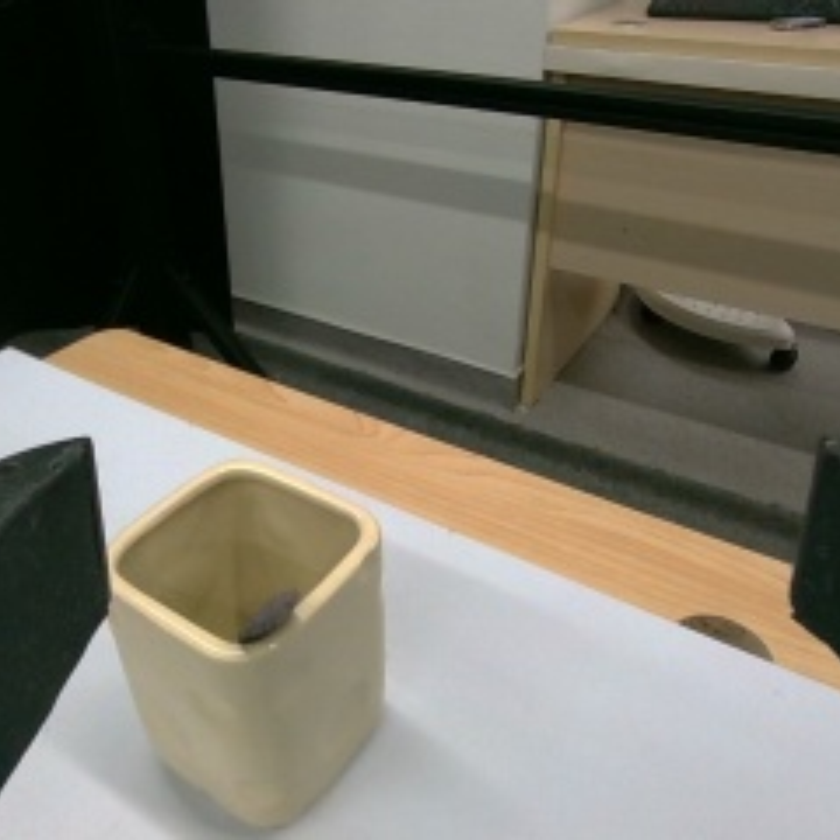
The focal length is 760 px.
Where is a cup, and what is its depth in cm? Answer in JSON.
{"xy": [267, 743], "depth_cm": 24.6}
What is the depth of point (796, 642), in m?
0.383
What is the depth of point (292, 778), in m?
0.265
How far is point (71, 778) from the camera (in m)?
0.305
